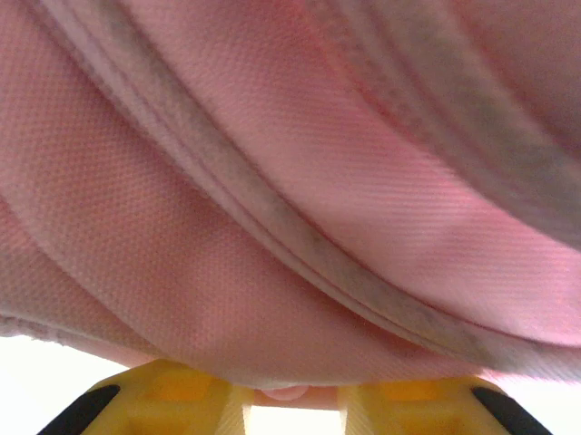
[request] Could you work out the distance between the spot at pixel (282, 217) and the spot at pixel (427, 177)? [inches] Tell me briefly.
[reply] Best guess: 0.9 in.
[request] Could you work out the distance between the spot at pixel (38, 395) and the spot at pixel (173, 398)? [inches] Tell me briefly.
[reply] Best guess: 4.2 in.
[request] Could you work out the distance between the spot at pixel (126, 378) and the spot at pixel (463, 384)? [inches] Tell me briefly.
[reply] Best guess: 2.4 in.
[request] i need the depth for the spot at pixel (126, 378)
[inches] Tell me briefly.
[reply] Roughly 2.6 in.
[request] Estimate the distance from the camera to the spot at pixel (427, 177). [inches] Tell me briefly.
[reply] Roughly 2.2 in from the viewpoint.
